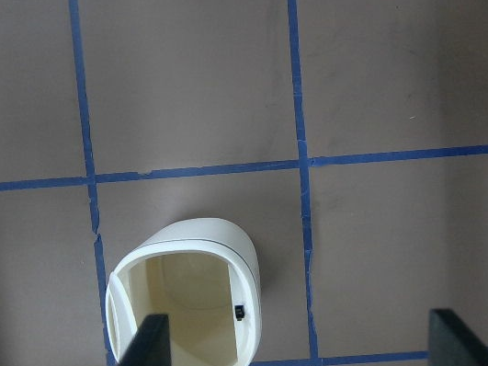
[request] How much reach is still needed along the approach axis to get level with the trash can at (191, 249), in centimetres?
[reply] Approx. 19.6cm.
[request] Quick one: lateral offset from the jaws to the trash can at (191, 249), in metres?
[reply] Left 0.075m.
